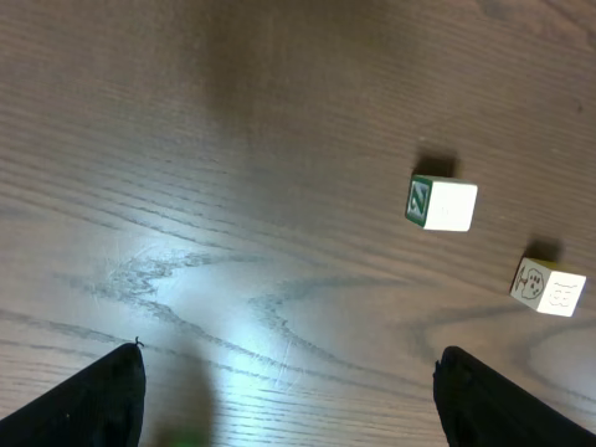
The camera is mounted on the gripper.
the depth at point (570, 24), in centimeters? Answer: 26.4 cm from the camera.
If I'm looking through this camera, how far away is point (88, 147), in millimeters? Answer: I'd say 229 mm.
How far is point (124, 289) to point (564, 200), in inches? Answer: I get 12.3 in.
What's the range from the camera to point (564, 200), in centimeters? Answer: Somewhere near 29.5 cm.
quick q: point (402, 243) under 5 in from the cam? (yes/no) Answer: No
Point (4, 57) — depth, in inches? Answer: Depth: 8.3 in.
